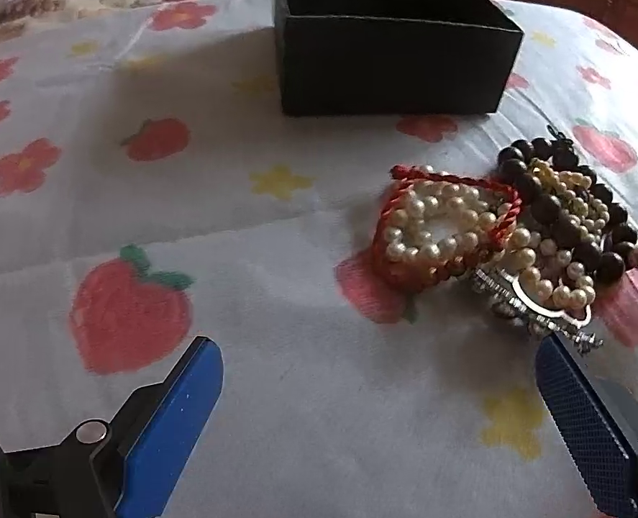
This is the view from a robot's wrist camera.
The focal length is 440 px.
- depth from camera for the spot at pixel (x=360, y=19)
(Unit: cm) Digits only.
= 18.0
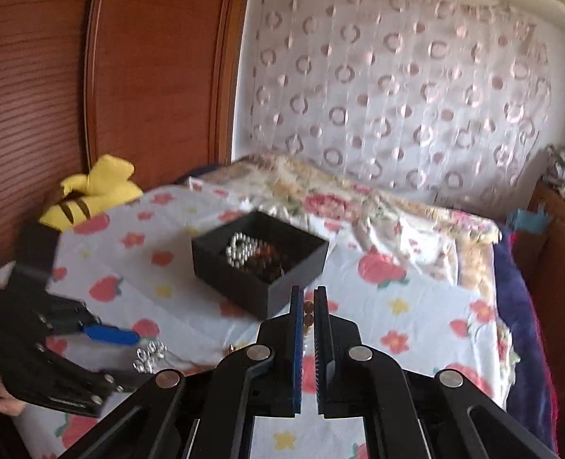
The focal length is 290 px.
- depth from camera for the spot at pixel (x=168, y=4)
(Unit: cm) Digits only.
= 80.9
